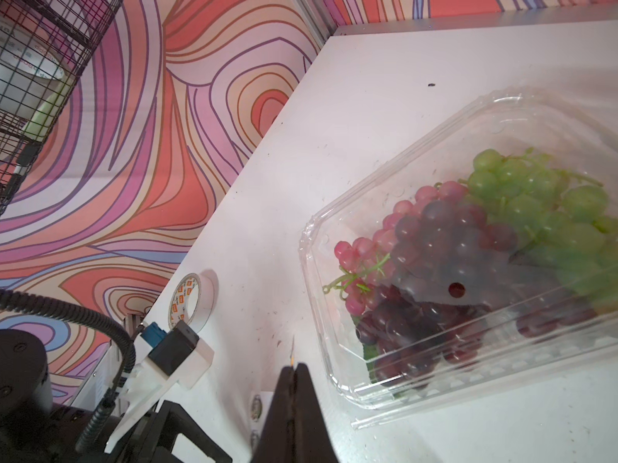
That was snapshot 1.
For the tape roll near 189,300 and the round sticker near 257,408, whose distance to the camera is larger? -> The tape roll
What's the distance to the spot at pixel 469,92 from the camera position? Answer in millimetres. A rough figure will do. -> Roughly 282 millimeters
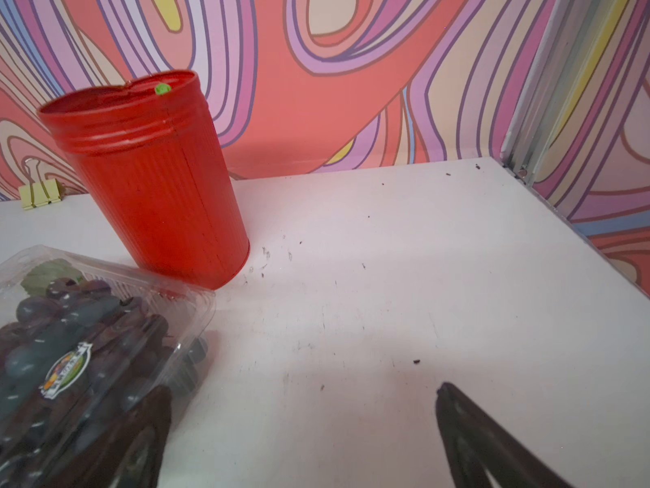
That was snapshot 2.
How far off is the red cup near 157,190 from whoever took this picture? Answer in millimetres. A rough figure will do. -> Roughly 191 millimeters
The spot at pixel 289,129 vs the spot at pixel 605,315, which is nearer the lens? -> The spot at pixel 605,315
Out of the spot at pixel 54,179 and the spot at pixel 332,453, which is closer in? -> The spot at pixel 332,453
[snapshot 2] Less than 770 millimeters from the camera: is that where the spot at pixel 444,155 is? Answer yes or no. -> Yes
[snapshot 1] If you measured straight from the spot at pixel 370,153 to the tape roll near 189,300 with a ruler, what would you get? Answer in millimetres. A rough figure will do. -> Roughly 350 millimeters
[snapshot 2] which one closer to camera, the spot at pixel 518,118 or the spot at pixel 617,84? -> The spot at pixel 617,84
